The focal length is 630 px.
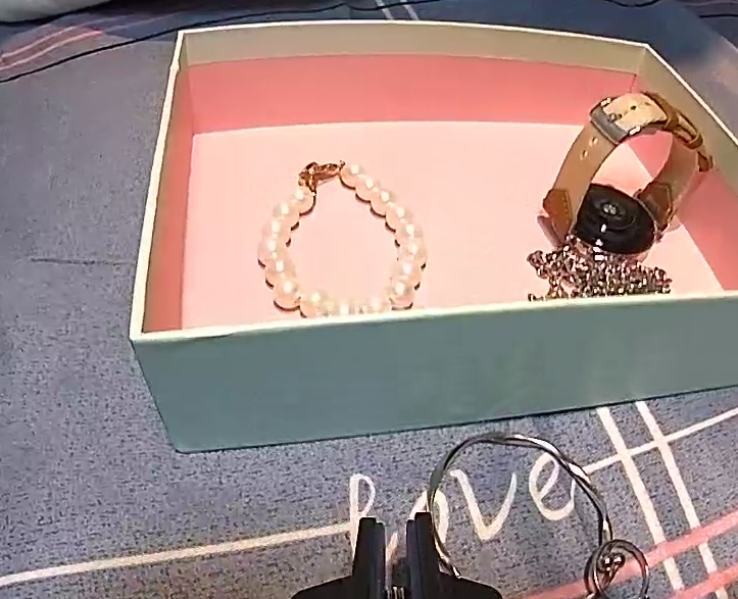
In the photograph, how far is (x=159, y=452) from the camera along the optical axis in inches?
6.11

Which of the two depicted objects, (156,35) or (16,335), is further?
(156,35)

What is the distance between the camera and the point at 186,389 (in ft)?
0.445

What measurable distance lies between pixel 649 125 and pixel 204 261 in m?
0.151

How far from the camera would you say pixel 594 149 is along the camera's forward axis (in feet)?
0.629

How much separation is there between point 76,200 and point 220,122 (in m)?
0.066

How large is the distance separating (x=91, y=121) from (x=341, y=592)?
245mm

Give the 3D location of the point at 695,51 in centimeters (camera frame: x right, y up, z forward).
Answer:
(19.6, 15.9, 32.8)

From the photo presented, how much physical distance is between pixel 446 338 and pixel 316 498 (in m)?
0.051

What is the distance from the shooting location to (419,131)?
0.845 feet

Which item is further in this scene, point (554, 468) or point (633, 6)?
point (633, 6)

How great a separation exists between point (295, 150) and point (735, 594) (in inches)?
8.54

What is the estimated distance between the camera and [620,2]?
0.369 metres

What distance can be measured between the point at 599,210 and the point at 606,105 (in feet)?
0.143

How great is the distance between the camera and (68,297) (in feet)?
0.627

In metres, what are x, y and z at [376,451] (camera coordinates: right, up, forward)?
(0.002, -0.039, 0.159)

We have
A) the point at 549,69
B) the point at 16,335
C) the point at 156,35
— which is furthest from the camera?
the point at 156,35

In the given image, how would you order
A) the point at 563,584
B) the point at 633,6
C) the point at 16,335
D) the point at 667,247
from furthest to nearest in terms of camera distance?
the point at 633,6, the point at 667,247, the point at 16,335, the point at 563,584

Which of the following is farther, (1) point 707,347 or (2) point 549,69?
(2) point 549,69

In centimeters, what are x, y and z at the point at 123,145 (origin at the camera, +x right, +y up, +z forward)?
(-10.4, 6.7, 24.6)

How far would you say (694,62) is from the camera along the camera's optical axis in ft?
1.047

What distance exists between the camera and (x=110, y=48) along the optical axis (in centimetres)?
30.7

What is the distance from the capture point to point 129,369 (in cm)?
17.3
